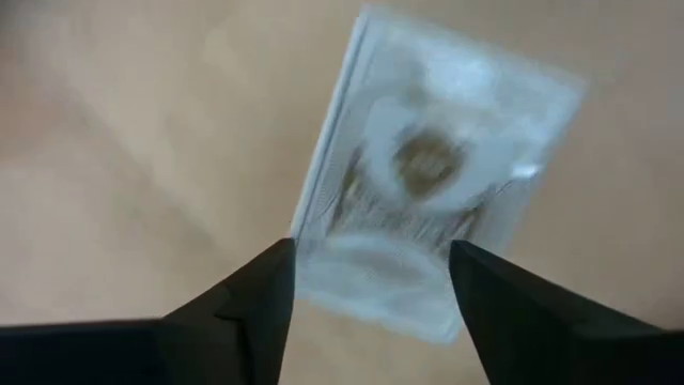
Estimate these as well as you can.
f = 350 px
* **closest to lens, the spot at x=130, y=347 or the spot at x=331, y=156:** The spot at x=130, y=347.
* **the spot at x=429, y=213 depth value:** 127 mm.
* **range to the spot at x=485, y=126:** 117 mm.
* **the spot at x=355, y=205 range from camera:** 128 mm.
